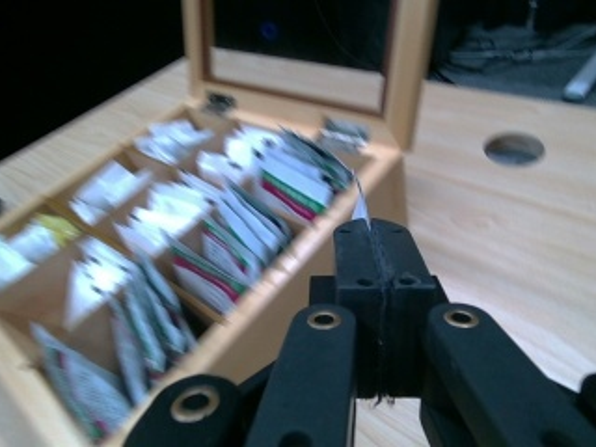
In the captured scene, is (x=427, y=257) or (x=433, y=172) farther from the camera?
(x=433, y=172)

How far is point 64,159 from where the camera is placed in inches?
20.74

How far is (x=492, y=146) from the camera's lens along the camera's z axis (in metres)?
0.354

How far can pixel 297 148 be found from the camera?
0.261 m

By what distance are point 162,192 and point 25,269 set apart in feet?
0.317

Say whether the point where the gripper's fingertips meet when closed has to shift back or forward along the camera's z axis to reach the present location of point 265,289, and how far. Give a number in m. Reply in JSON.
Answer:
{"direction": "forward", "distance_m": 0.092}

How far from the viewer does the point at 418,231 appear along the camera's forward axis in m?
0.301

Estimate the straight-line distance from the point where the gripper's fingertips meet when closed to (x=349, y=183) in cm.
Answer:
13.4

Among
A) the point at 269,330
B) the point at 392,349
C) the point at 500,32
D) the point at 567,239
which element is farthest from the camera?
the point at 500,32

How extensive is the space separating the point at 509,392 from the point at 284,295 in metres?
0.162

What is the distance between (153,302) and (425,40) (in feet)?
0.674

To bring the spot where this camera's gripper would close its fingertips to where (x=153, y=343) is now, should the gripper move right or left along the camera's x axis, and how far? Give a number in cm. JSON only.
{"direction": "left", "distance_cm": 8.1}

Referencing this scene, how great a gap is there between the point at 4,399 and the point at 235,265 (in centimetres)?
19.9

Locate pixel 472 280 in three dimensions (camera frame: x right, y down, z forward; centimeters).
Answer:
(11.6, 3.8, 26.0)

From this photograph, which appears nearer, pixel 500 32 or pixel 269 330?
pixel 269 330

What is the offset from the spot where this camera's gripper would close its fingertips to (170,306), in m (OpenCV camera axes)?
(-0.077, 0.032, 0.081)

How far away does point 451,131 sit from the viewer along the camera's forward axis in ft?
1.235

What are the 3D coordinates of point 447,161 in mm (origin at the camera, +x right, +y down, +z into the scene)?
(133, -55, 348)

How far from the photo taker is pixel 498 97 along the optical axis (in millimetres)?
397

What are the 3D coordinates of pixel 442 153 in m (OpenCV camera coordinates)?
(0.132, -0.064, 0.358)

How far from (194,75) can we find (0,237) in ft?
0.652

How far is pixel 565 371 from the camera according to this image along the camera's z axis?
0.676ft

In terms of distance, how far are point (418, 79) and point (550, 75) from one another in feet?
5.655

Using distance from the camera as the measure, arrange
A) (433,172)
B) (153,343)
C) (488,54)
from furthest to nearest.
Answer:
(488,54)
(433,172)
(153,343)

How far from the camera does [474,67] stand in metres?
1.739

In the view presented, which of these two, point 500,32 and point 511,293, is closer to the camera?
point 511,293

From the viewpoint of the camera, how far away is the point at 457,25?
183.4 cm
